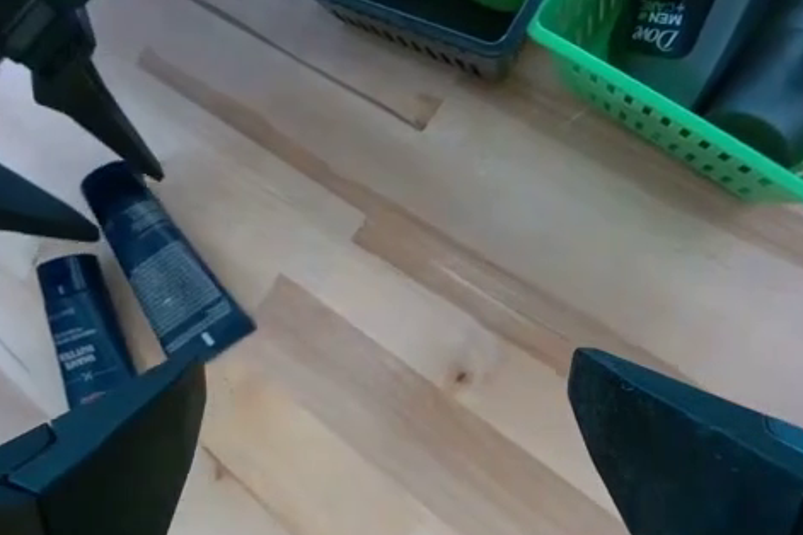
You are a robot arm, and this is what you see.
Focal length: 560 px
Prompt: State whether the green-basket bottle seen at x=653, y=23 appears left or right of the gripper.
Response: Right

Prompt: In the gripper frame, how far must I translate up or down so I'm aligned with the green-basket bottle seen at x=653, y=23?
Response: Up: 7.4 centimeters

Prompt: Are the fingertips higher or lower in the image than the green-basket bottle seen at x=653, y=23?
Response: Lower

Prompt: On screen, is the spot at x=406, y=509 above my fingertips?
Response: No

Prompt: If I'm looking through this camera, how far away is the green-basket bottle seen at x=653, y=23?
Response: 17.9 centimeters

